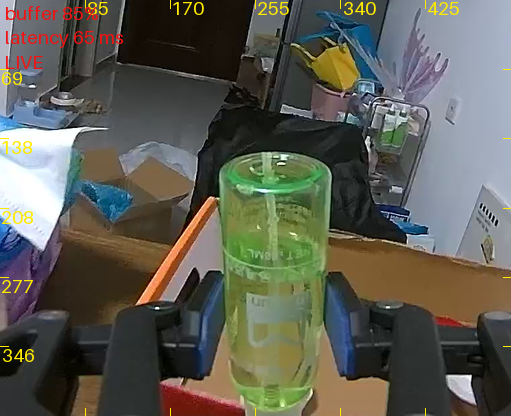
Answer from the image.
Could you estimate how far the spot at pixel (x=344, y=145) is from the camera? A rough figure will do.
5 feet
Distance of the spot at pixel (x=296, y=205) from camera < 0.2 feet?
no
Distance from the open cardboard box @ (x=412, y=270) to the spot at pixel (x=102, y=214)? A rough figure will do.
4 feet
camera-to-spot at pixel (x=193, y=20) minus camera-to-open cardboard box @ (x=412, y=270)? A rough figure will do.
13 feet
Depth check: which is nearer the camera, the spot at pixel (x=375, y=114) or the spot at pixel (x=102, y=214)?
the spot at pixel (x=102, y=214)
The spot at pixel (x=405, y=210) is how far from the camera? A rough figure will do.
6 feet
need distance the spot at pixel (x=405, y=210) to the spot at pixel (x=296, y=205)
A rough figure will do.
6 feet
